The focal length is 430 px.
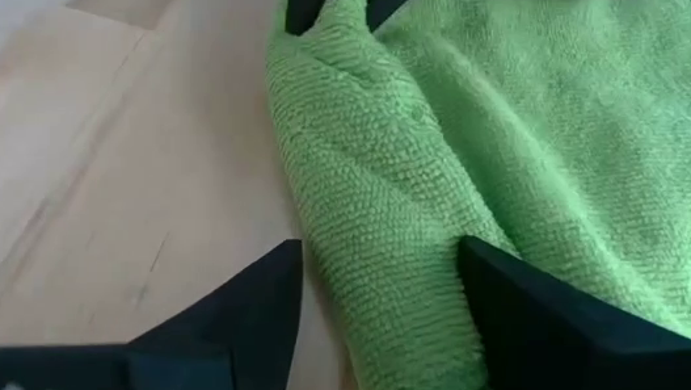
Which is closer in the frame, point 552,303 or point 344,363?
point 552,303

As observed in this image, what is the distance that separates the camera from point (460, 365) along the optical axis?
9.3cm

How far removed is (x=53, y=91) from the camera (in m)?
0.12

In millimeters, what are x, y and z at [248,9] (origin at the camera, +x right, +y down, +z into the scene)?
(-35, -66, 150)

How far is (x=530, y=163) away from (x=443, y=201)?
3.3 centimetres

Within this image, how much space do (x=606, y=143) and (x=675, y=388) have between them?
0.369 ft

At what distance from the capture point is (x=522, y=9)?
15.6 cm

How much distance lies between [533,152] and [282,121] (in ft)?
0.24

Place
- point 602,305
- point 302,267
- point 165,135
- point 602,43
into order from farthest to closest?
point 602,43 → point 165,135 → point 302,267 → point 602,305

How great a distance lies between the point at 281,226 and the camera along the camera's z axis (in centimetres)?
12.0

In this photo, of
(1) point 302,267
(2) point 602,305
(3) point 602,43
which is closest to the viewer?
(2) point 602,305

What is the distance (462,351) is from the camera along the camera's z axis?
95 mm

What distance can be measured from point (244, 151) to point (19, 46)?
79mm

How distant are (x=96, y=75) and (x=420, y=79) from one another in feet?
0.34

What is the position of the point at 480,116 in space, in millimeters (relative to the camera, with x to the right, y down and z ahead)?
(42, -24, 130)

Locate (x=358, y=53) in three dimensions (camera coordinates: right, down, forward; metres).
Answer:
(0.004, -0.039, 0.117)

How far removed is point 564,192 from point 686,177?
48 mm

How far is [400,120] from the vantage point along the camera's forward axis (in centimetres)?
11.4

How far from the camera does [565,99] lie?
14.5cm

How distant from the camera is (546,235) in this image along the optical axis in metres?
0.12

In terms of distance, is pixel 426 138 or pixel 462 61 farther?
pixel 462 61

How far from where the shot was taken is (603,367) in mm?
56

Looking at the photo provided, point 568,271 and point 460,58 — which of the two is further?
point 460,58
